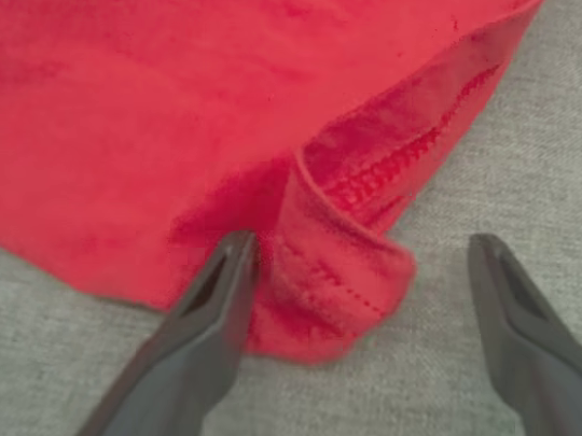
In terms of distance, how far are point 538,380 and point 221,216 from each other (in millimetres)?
65

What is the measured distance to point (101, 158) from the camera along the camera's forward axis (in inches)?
4.71

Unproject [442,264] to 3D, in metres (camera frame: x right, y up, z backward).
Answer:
(0.031, -0.010, -0.107)

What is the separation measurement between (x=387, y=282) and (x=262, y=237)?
2.8 cm

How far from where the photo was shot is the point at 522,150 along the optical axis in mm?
118

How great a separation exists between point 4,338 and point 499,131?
0.368 ft

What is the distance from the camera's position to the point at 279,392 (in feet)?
0.321

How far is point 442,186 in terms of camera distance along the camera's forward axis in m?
0.115

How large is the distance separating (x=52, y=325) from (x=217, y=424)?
3.7cm

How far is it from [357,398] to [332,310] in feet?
0.054

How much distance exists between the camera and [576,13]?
14.1 cm

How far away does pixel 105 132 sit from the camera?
4.82 inches

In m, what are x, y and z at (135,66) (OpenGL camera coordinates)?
(-0.037, 0.037, -0.130)

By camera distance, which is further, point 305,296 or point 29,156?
point 29,156

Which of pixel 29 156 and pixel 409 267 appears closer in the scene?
pixel 409 267

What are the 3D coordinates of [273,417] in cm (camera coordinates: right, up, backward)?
(-0.3, -3.5, -9.6)

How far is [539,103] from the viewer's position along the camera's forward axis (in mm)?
124

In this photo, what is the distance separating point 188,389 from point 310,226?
0.034 meters

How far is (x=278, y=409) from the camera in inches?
3.80

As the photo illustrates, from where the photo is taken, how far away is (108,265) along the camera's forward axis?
0.357ft
